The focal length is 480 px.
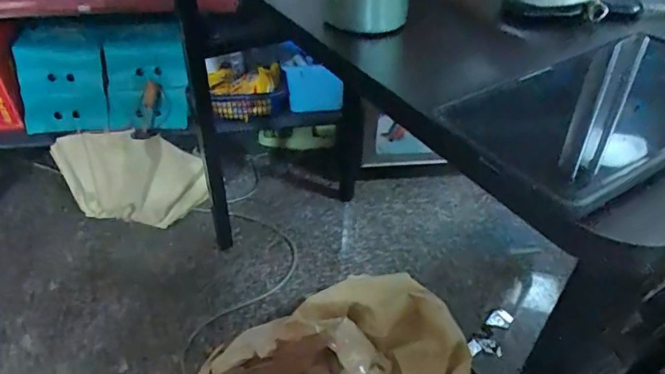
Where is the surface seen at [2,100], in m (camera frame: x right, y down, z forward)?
(-0.852, -0.224, 1.238)

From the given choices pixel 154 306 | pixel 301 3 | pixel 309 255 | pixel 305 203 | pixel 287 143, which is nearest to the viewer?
pixel 301 3

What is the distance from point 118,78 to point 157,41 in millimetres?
196

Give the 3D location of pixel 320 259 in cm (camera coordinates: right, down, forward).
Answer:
(-2.9, 17.3, 114.9)

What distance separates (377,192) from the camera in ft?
4.314

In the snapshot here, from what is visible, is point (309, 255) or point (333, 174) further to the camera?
point (333, 174)

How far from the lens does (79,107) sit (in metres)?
1.332

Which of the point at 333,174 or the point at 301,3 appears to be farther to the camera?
the point at 333,174

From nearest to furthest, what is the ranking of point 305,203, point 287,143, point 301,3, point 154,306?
point 301,3
point 154,306
point 305,203
point 287,143

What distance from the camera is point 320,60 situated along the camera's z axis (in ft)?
3.996

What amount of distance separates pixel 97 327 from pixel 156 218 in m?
0.294

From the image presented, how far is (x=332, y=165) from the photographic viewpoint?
4.532 feet

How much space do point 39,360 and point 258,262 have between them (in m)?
0.471

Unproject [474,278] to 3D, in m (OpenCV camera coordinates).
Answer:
(0.327, 0.211, 1.103)

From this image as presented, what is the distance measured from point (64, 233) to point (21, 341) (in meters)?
0.309

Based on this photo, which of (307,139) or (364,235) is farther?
(307,139)

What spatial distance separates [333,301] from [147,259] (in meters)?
0.504

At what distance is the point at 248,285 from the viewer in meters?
1.089

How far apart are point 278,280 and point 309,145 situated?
503 millimetres

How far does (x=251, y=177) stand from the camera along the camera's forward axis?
136.1cm

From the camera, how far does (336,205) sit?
1.299 meters

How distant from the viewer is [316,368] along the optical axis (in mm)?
938

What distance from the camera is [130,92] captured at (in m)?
1.299
